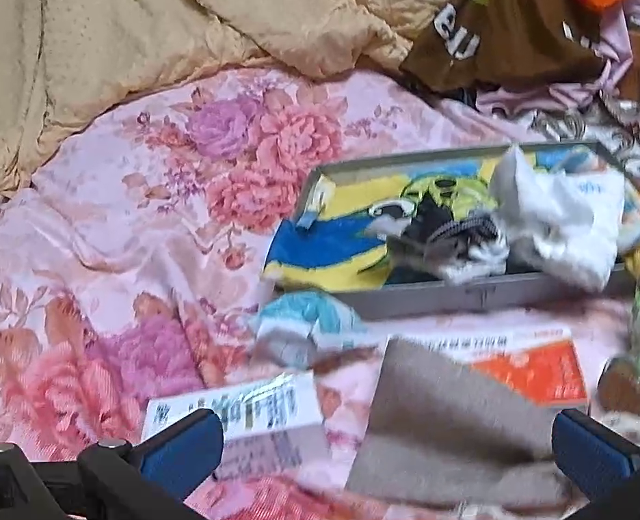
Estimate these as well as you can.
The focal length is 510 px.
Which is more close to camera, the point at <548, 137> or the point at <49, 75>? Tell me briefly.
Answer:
It's the point at <548, 137>.
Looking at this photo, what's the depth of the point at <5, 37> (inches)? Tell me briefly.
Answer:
About 32.4 inches from the camera.
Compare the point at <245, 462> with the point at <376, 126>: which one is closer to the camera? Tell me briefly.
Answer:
The point at <245, 462> is closest.
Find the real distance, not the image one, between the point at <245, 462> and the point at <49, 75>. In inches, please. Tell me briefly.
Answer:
Around 31.1 inches.
